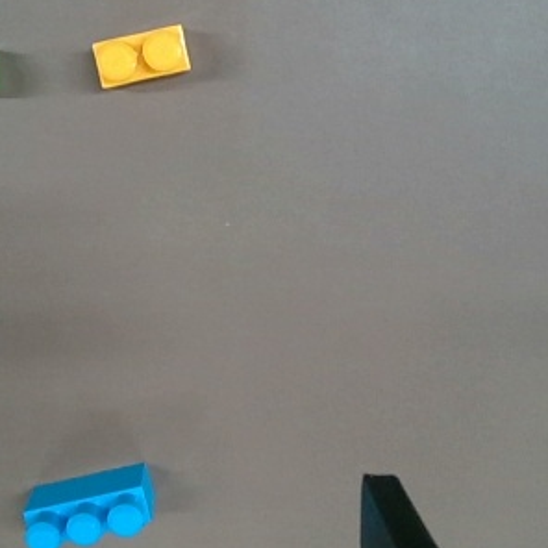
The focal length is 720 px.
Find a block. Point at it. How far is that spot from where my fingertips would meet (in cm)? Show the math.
Where the fingertips would meet: at (153, 490), depth ≈ 16.4 cm
Block: at (74, 508), depth ≈ 54.2 cm
Forward = object depth − fingertip depth = 54.2 − 16.4 = 37.8 cm
Right of the fingertips ≈ -8.3 cm
Down from the fingertips ≈ 15.7 cm
Straight-line distance = √(forward² + right² + down²) = √(37.8² + (-8.3)² + 15.7²) = 41.8 cm
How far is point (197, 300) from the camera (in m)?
0.558
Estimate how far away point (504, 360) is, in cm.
57.1
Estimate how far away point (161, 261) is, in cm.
55.3
